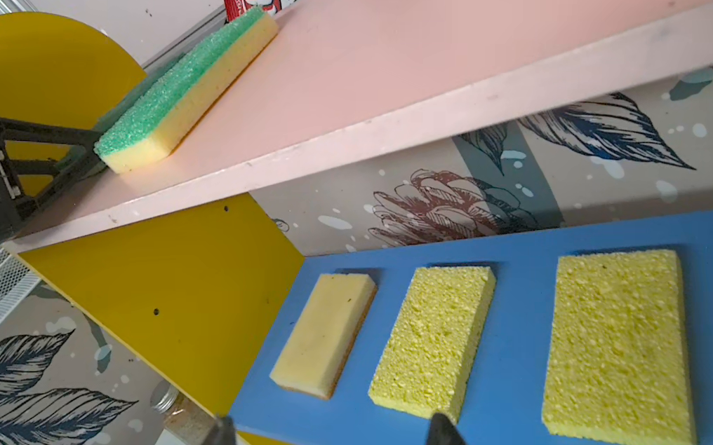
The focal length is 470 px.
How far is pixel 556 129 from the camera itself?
21.16 inches

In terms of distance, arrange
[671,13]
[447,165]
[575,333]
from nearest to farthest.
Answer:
[671,13]
[575,333]
[447,165]

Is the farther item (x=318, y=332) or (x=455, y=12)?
(x=318, y=332)

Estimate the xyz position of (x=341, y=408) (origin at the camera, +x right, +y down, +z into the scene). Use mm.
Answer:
(-15, 148, 428)

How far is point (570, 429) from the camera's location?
0.30m

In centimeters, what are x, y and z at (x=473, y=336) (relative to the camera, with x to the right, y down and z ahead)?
(8.9, 8.0, 38.4)

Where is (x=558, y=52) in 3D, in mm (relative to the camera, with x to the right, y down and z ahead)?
(42, -34, 98)

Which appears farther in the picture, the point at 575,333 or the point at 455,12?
the point at 575,333

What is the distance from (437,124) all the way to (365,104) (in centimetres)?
2.6

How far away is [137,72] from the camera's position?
1.513 ft

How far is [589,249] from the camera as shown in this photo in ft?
1.27

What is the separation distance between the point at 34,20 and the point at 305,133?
0.39 metres

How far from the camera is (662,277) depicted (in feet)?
1.07

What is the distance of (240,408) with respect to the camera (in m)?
0.50

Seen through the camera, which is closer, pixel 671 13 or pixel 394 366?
pixel 671 13

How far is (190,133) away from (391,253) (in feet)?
1.02

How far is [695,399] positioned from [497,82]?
0.877ft

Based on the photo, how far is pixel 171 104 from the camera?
24.3cm

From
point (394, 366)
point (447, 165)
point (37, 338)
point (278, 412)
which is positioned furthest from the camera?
point (37, 338)

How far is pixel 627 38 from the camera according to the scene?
91mm

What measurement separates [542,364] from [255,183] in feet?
0.86

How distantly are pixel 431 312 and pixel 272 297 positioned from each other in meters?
0.23

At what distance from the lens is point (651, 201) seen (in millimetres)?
551
